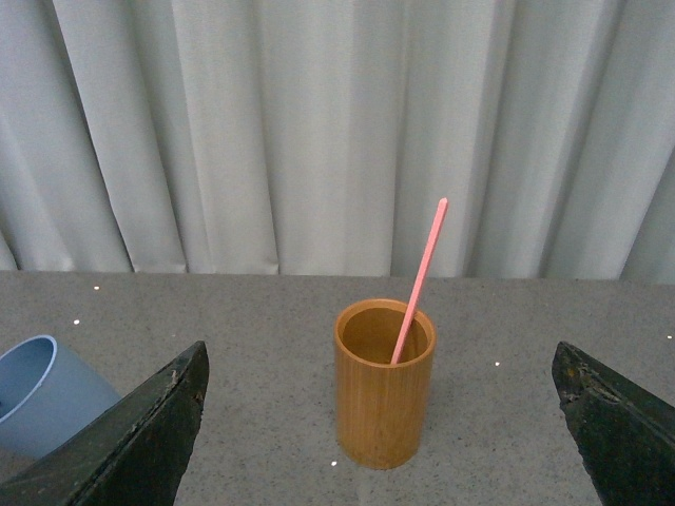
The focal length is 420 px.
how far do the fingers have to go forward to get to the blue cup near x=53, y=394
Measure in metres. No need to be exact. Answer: 0.13 m
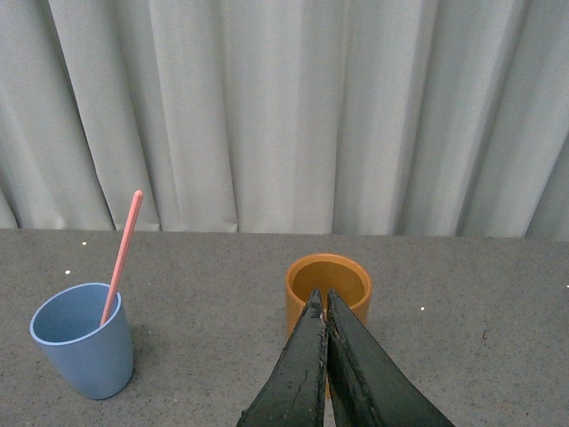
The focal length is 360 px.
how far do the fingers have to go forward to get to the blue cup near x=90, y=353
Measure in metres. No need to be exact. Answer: 0.14 m
